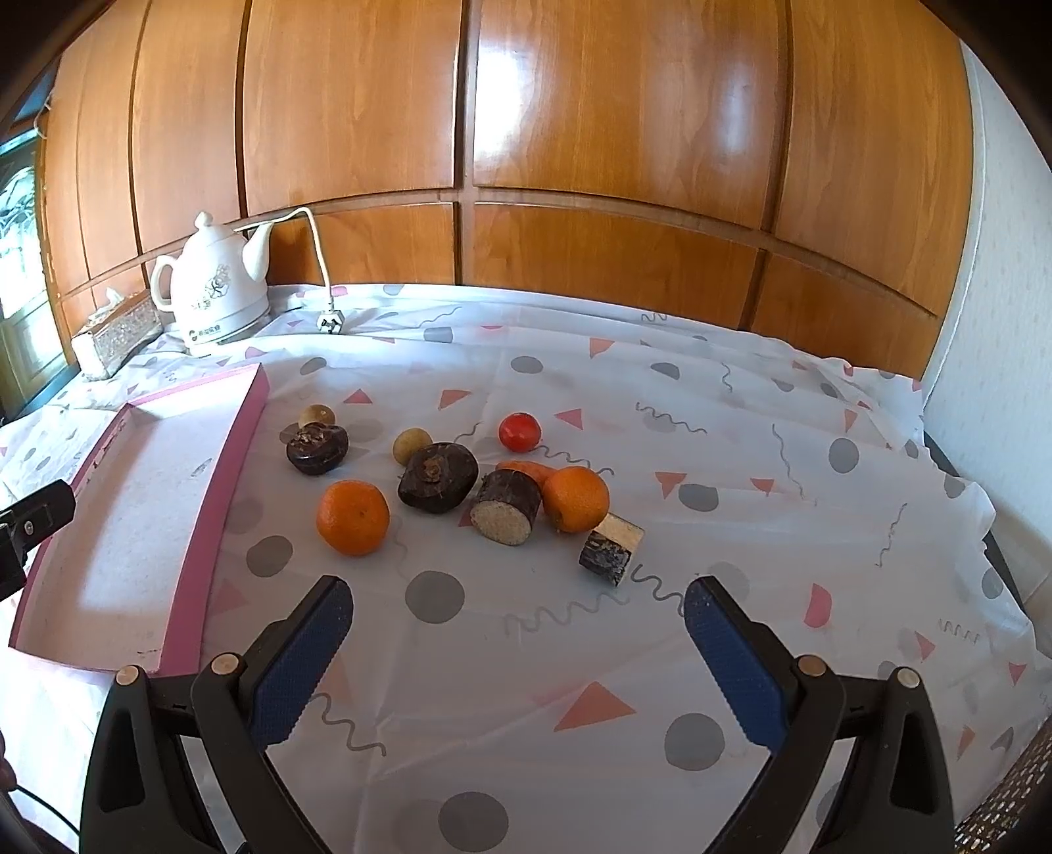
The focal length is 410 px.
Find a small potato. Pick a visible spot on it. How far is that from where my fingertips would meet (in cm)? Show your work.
Where the fingertips would meet: at (520, 569), depth ≈ 12.9 cm
Small potato: at (411, 440), depth ≈ 26.1 cm
Ahead = object depth - fingertip depth = 26.1 - 12.9 = 13.2 cm
Right of the fingertips ≈ -7.1 cm
Down from the fingertips ≈ -4.8 cm
Straight-line distance = √(ahead² + right² + down²) = √(13.2² + (-7.1)² + (-4.8)²) = 15.7 cm
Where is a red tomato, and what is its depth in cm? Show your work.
Position in the image: (520, 431)
Opposite edges: (498, 432), (540, 432)
Size in the image = 540 - 498 = 42 px
True size ≈ 3.0 cm
Distance = focal length · true size / size in the image = 410 · 3.0 / 42 = 29.3 cm
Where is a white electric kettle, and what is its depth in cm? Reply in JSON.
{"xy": [217, 286], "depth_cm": 38.2}
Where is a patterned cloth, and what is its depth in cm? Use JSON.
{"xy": [502, 698], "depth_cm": 15.5}
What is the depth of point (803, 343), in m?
0.447
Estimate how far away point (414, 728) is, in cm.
14.0
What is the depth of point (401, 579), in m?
0.201
